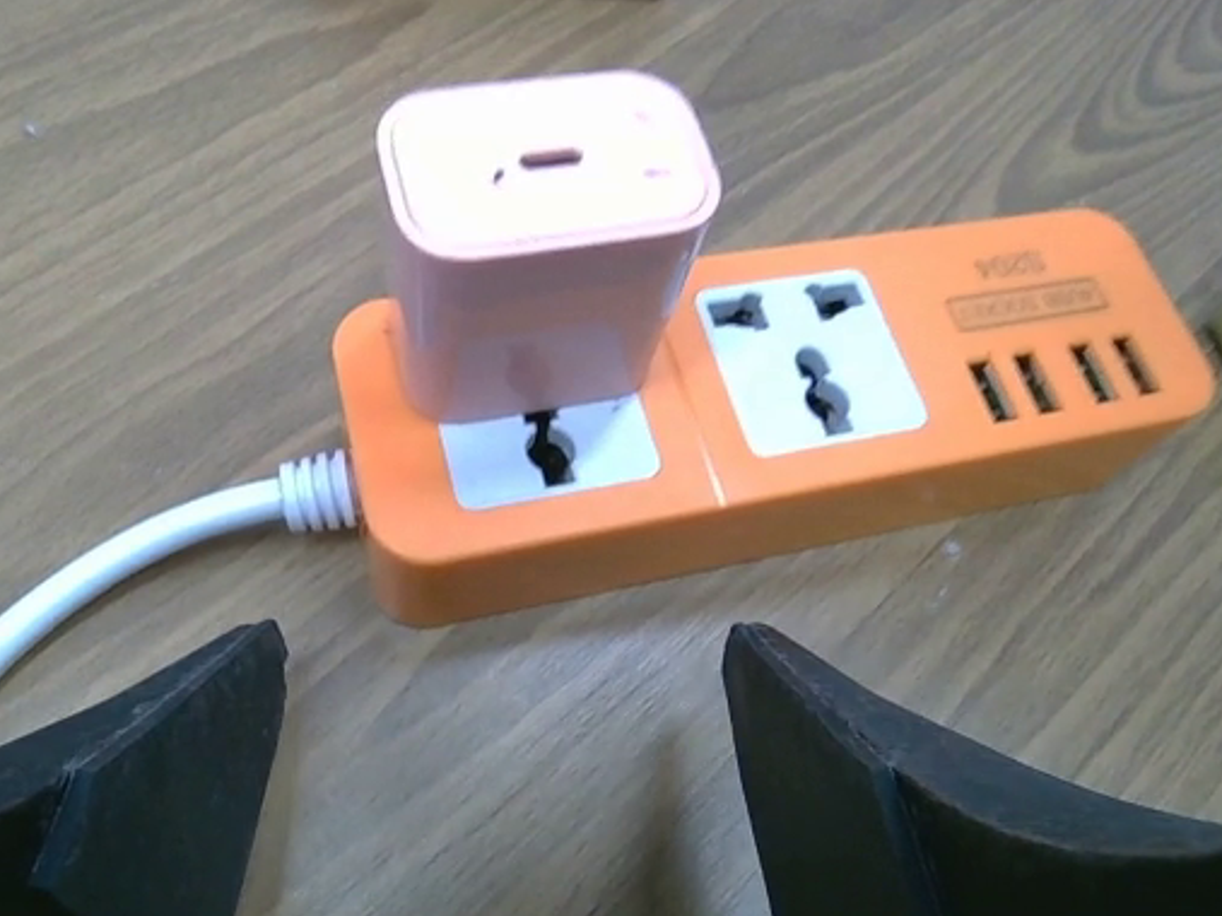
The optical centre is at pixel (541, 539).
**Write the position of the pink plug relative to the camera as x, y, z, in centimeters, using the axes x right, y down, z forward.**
(0.1, -4.2, 11.7)

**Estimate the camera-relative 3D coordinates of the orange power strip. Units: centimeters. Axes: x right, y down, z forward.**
(5.5, -2.6, 16.3)

